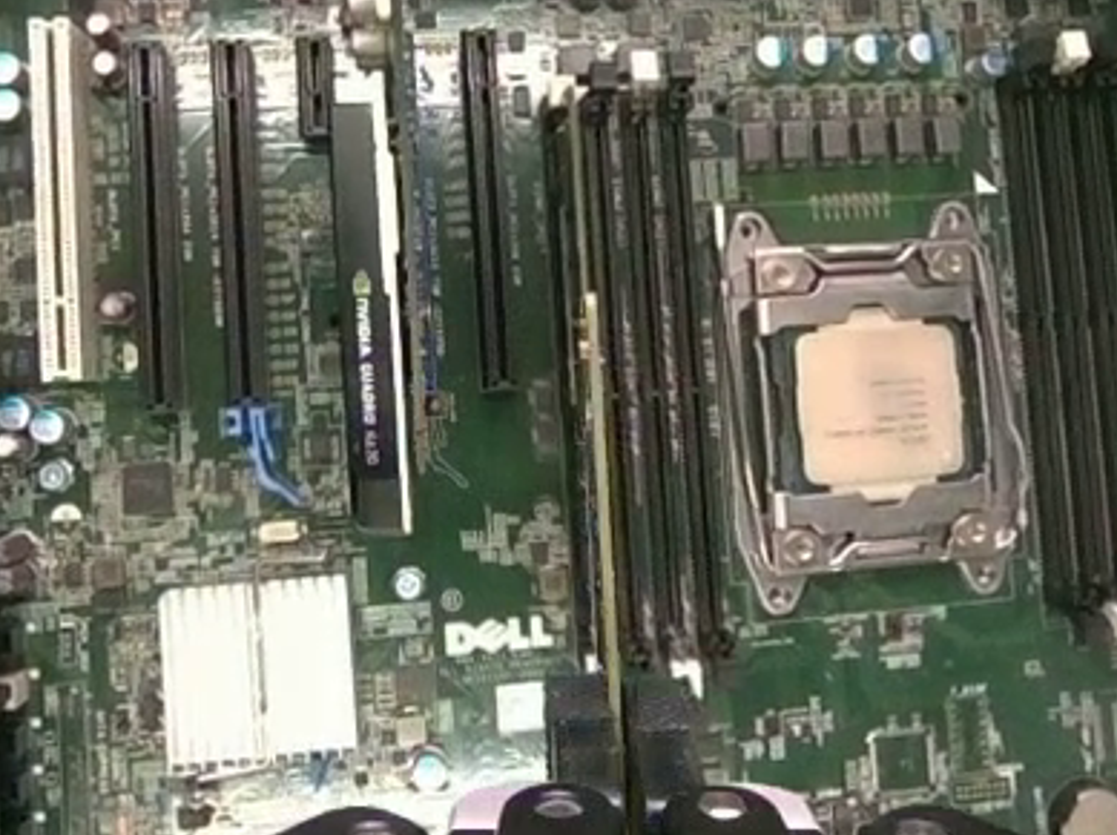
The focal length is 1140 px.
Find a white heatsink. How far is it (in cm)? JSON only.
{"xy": [251, 667], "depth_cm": 26.5}
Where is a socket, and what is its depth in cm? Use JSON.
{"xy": [871, 403], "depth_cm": 28.9}
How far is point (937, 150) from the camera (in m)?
0.298
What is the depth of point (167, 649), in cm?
26.1
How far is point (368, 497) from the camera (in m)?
0.213
